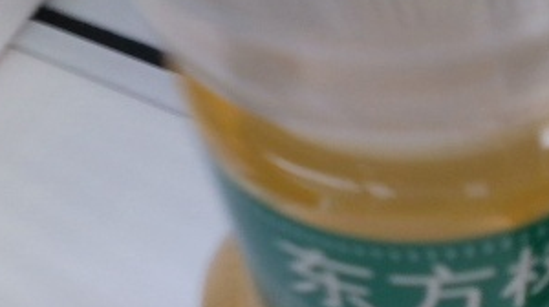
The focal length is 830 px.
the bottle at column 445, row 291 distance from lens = 26 centimeters
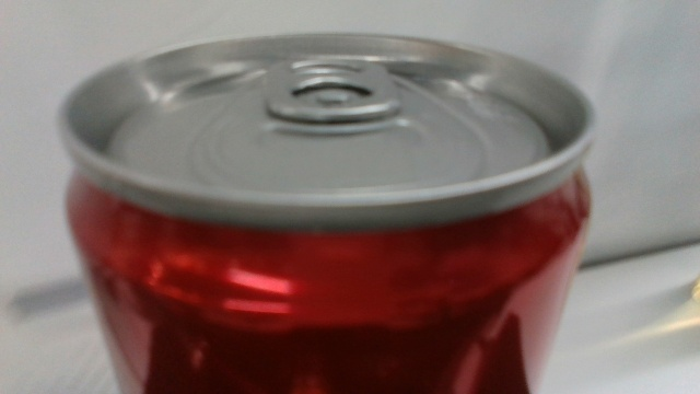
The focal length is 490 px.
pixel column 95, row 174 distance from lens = 31 centimeters
